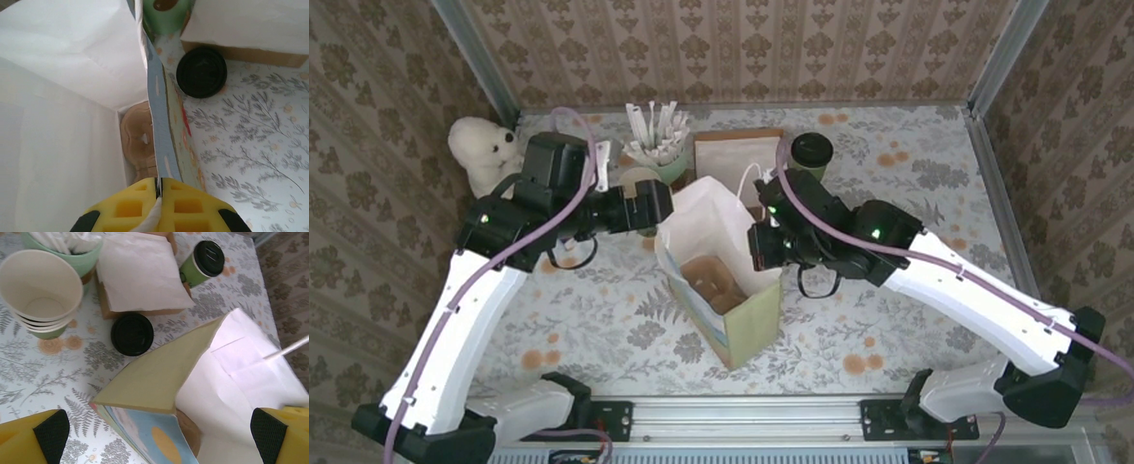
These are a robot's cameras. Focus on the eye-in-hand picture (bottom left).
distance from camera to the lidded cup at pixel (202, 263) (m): 0.419
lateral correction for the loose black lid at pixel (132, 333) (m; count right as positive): -0.055
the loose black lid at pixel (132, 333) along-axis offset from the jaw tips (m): 0.307
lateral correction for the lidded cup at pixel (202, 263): right
